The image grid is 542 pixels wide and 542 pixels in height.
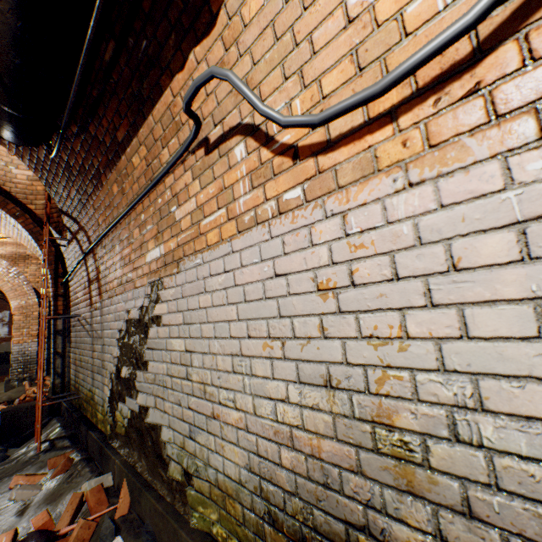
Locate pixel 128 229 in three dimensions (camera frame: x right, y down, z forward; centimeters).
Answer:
(-142, -42, 270)

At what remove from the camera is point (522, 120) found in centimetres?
66

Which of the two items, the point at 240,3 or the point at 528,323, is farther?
the point at 240,3

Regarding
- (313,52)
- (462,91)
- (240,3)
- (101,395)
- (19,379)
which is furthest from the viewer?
(19,379)

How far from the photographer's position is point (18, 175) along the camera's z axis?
16.1ft

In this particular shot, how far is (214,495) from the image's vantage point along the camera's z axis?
61.5 inches

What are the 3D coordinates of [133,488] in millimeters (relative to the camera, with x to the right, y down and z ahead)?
(-1112, 1755, 2189)

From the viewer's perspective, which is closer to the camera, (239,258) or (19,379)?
(239,258)

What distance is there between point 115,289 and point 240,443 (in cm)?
241

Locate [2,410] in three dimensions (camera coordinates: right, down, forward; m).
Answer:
(-4.56, 2.37, 4.61)

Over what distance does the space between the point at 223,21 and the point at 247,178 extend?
79 centimetres

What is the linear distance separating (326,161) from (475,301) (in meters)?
0.70

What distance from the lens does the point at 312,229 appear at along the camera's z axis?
1.11 m

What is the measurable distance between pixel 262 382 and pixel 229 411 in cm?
35

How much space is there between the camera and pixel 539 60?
64cm

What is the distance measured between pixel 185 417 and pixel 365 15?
227cm

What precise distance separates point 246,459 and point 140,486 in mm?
1345

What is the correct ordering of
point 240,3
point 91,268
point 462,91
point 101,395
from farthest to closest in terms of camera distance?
point 91,268 → point 101,395 → point 240,3 → point 462,91

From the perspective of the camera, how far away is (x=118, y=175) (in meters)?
2.66

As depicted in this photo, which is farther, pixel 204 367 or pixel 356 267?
pixel 204 367

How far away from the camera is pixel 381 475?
2.91 feet

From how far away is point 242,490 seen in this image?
1.39m

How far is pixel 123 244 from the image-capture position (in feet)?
9.34
